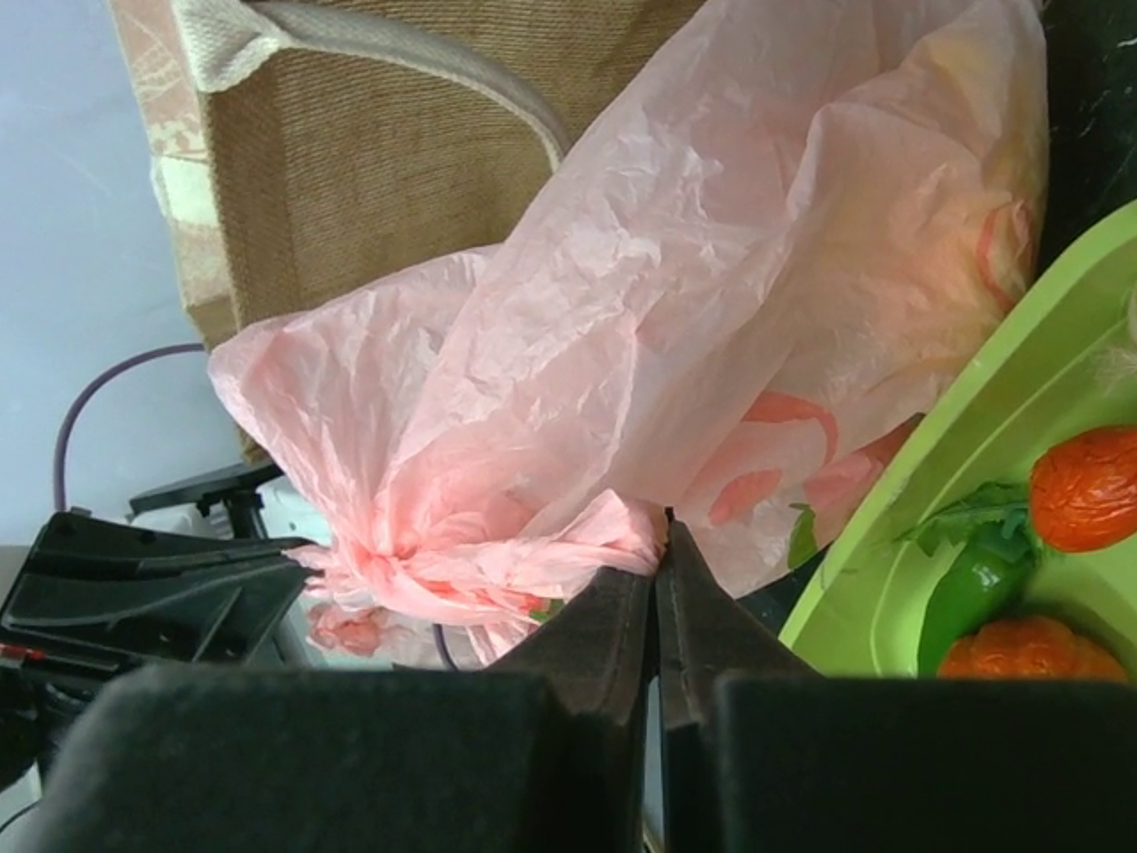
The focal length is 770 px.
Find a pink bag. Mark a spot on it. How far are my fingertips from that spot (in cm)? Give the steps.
Where the fingertips would meet: pixel (656, 533), depth ~ 14.9 cm
Pink bag: pixel (750, 283), depth ~ 19.5 cm
Forward = object depth - fingertip depth = 19.5 - 14.9 = 4.6 cm
Right of the fingertips ~ 2.3 cm
Down from the fingertips ~ -5.7 cm
Distance = sqrt(forward**2 + right**2 + down**2) = sqrt(4.6**2 + 2.3**2 + (-5.7)**2) = 7.7 cm
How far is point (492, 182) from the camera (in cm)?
37.6
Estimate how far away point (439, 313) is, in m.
0.25
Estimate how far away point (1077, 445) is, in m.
0.28
